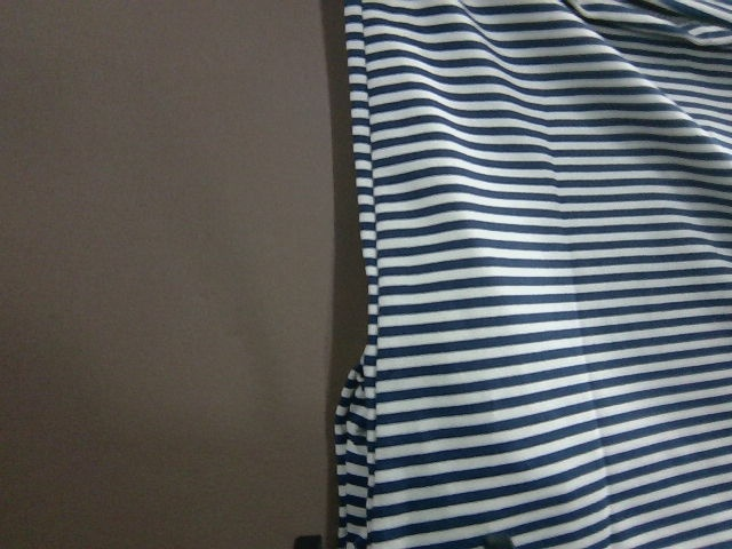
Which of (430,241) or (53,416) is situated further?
(430,241)

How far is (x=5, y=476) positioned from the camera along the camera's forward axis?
0.479ft

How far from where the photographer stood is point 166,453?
0.518 feet

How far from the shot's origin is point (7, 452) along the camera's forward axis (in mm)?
147

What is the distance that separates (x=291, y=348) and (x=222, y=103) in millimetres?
86

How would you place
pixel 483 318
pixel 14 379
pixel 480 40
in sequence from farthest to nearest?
pixel 480 40
pixel 483 318
pixel 14 379

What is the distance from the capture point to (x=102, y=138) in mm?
169

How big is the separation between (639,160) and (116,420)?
0.716 feet

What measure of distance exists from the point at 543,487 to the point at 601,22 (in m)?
0.188

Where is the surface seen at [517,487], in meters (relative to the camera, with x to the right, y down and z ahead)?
(0.049, 0.068, 0.173)

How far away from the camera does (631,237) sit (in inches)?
8.49

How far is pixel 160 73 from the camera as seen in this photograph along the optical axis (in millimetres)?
177

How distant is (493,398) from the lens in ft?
0.576

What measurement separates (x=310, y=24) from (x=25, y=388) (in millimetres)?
152

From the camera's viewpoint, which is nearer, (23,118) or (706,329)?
(23,118)

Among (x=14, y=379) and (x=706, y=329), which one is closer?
(x=14, y=379)

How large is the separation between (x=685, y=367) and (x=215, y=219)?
0.189m

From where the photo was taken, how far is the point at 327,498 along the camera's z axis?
0.167 meters

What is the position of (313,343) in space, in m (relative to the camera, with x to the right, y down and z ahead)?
(-0.017, 0.022, 0.174)

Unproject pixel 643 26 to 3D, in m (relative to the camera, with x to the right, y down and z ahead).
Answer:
(0.119, -0.108, 0.228)

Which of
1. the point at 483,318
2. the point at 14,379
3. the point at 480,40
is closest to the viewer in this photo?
the point at 14,379

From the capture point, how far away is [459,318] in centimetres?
17.9

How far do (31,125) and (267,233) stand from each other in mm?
79
